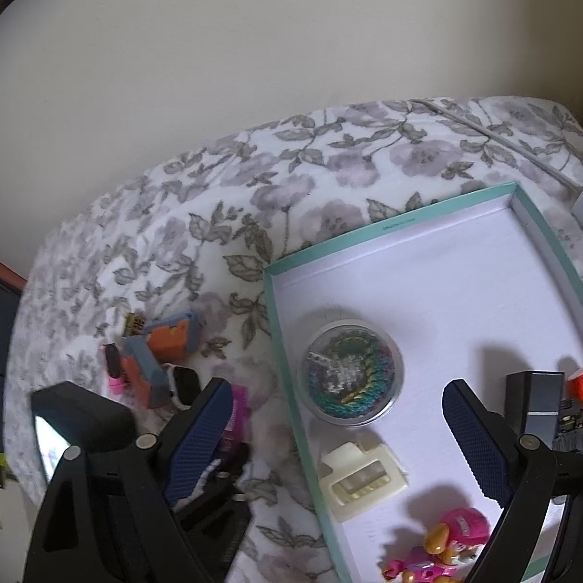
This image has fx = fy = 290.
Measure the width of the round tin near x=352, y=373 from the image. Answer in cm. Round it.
The real-world width of the round tin near x=352, y=373 is close to 7 cm.
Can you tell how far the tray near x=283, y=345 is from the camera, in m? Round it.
The tray near x=283, y=345 is at a depth of 0.21 m.
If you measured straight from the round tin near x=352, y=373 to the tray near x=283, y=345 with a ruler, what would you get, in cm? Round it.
The tray near x=283, y=345 lies at a distance from the round tin near x=352, y=373 of about 6 cm.
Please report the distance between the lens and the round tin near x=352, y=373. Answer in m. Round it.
The depth of the round tin near x=352, y=373 is 0.18 m.
